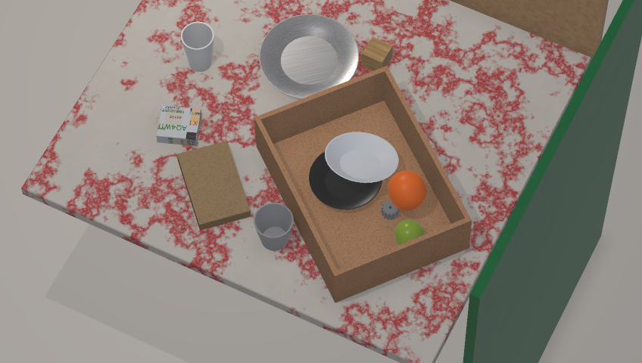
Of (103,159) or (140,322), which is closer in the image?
(103,159)

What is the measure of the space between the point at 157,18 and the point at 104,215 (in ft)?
1.62

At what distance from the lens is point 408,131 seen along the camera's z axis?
15.381 feet

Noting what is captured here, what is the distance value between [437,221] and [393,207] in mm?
97

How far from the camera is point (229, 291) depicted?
5.44 m

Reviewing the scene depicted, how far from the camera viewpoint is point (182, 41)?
4746 millimetres

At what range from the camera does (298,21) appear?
15.983 ft

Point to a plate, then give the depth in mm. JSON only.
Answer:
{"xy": [361, 157], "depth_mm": 4684}

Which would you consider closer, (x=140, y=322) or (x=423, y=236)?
(x=423, y=236)

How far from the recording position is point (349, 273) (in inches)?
176.19

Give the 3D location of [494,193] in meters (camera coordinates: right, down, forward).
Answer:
(0.359, 0.026, 4.679)

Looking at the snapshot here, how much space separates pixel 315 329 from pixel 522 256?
1.11 metres

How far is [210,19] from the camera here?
489.8 cm

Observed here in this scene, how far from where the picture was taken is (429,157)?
15.102ft

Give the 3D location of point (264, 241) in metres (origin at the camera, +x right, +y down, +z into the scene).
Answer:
(-0.114, 0.122, 4.584)

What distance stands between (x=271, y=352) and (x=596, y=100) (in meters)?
1.25

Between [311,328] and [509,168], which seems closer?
[509,168]

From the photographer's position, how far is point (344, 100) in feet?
15.47
